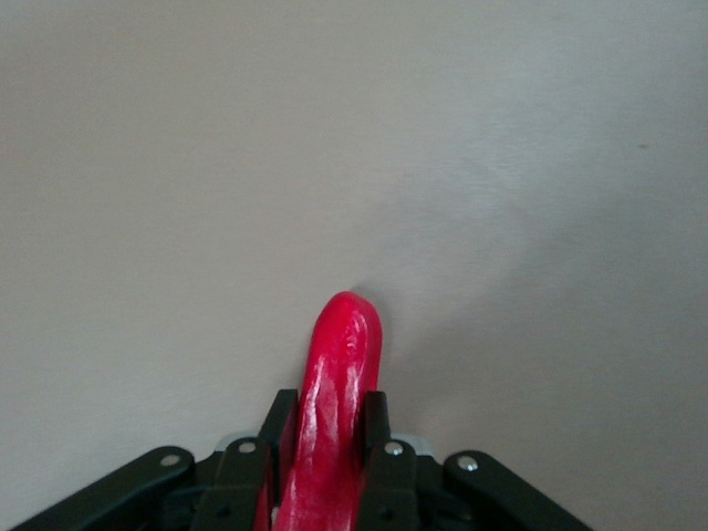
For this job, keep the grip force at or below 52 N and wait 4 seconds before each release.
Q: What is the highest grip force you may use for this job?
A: The highest grip force I may use is 52 N.
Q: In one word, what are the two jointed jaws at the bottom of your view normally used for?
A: Gripping
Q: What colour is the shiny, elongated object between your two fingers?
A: Bright pinkish red
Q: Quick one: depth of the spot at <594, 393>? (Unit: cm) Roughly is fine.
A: Approx. 18 centimeters
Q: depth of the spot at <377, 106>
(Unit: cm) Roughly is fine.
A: Approx. 20 centimeters
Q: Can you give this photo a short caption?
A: A glossy red object with a rounded tip sits between two black gripper fingers above a plain pale grey surface.
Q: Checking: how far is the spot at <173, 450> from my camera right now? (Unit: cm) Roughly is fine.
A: Approx. 11 centimeters
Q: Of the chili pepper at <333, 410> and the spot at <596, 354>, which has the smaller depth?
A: The chili pepper at <333, 410>
